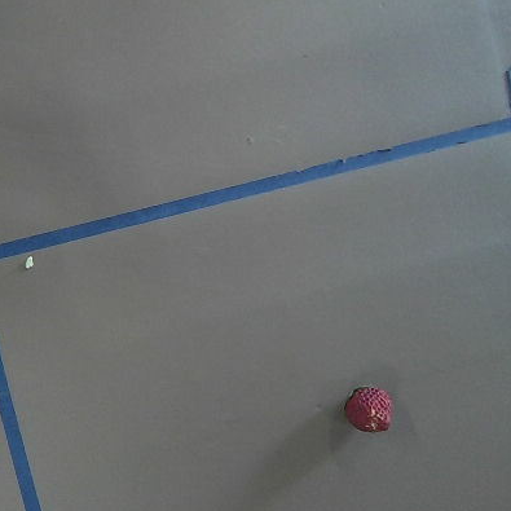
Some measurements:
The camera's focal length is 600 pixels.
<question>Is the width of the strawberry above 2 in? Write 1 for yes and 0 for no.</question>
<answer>0</answer>
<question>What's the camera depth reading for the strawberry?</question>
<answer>15.5 in</answer>
